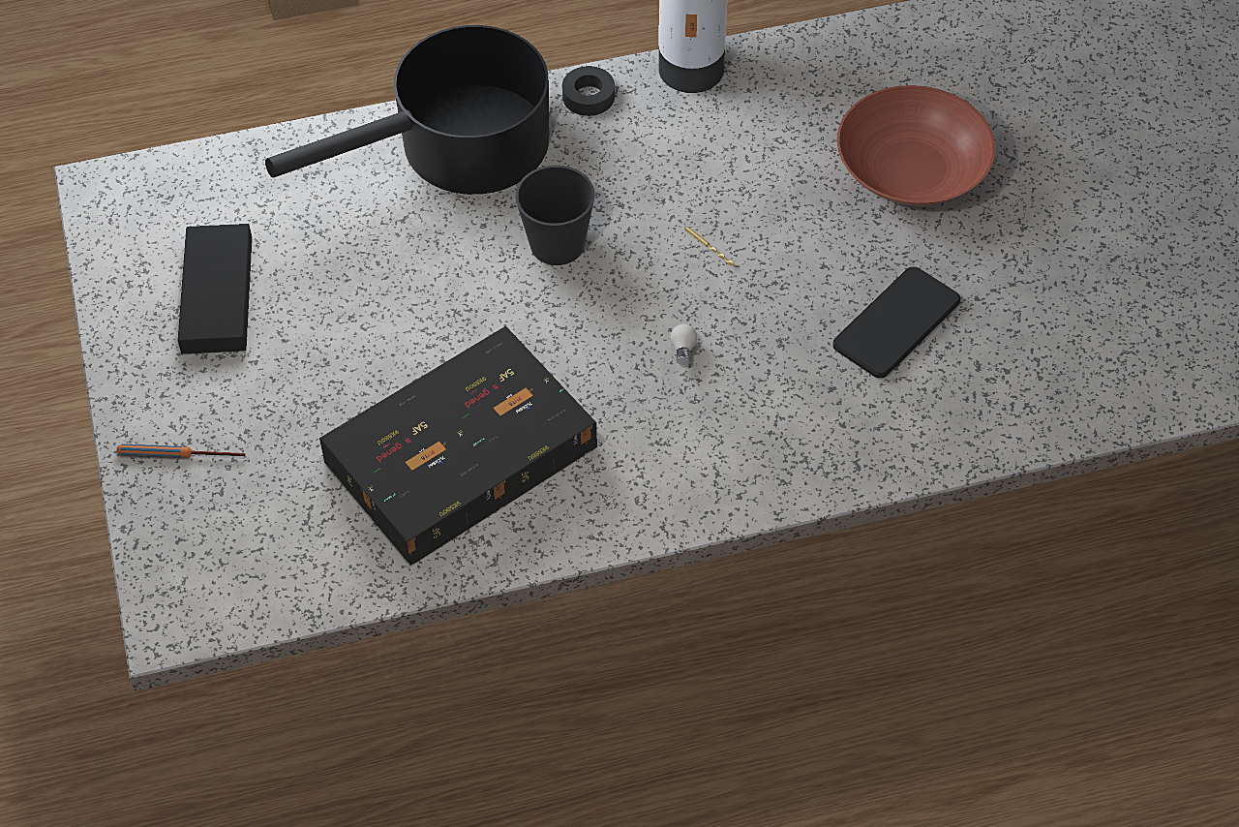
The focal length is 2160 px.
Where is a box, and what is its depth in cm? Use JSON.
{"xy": [215, 289], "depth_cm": 229.4}
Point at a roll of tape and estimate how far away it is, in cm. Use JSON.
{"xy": [589, 101], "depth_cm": 245.5}
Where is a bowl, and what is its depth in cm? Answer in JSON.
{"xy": [916, 144], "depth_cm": 243.3}
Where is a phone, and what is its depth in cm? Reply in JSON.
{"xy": [896, 321], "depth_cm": 228.3}
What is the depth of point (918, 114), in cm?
244.1
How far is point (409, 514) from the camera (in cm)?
210.4
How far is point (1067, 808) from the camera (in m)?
2.638
